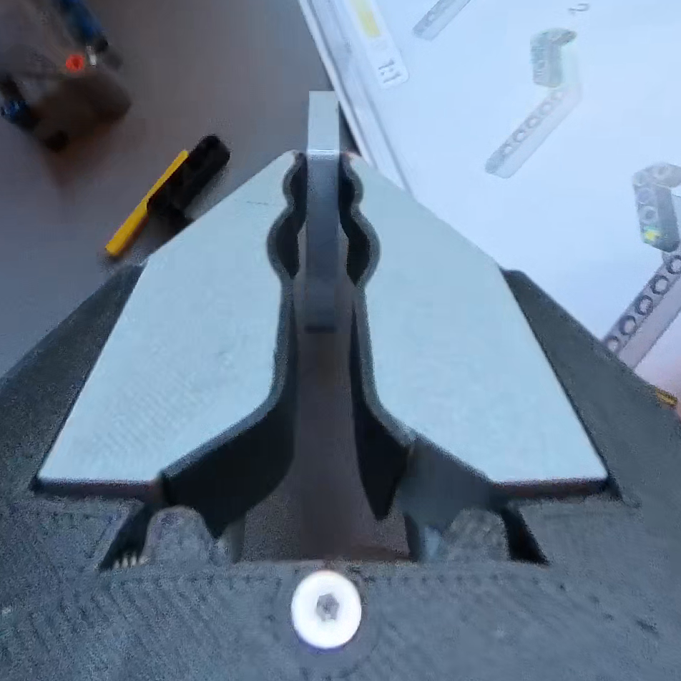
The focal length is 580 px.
closest to cam between the surface at (675, 463) and the surface at (409, 126)? -> The surface at (675, 463)
The surface at (310, 554) and the surface at (463, 293): which is further from the camera? -> The surface at (310, 554)
Determine the distance from the surface at (435, 81) to the surface at (310, 554). -> 13.4 cm
